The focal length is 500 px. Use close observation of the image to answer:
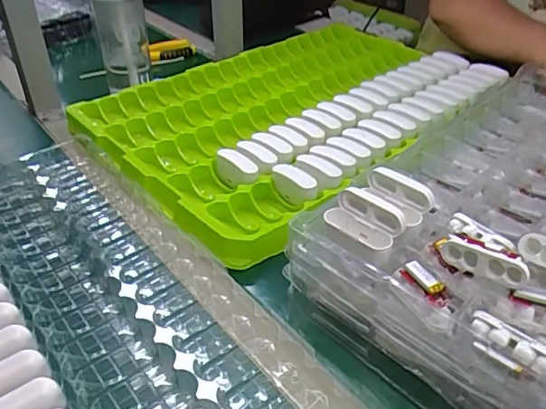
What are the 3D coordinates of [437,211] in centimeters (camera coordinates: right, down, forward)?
(14.6, 0.6, 44.5)

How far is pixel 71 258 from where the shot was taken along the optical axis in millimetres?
500

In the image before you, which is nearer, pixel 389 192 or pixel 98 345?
pixel 98 345

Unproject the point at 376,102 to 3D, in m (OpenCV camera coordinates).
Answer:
(0.146, -0.144, 0.709)

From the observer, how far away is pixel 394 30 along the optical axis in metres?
1.508

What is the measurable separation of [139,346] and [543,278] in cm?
32.7

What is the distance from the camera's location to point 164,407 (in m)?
0.370

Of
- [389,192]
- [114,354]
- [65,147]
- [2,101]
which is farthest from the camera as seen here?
[2,101]

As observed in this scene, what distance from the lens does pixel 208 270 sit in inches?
18.43

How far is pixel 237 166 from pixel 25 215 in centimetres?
24.2

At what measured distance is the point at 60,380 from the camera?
1.218ft

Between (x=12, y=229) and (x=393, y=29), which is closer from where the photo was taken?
(x=12, y=229)

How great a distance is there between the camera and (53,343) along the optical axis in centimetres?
41.0

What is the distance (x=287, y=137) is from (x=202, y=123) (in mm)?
140

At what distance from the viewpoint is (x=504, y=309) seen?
0.375 meters

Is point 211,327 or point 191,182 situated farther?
point 191,182

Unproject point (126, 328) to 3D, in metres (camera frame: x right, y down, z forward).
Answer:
(-0.125, 0.106, 0.429)

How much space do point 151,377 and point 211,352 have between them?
0.166 ft

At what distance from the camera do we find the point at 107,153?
62.1 cm

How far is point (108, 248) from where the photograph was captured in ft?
1.695

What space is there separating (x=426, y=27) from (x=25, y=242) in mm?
860

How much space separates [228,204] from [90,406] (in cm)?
24.7

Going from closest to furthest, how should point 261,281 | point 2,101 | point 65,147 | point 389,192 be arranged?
point 389,192, point 261,281, point 65,147, point 2,101
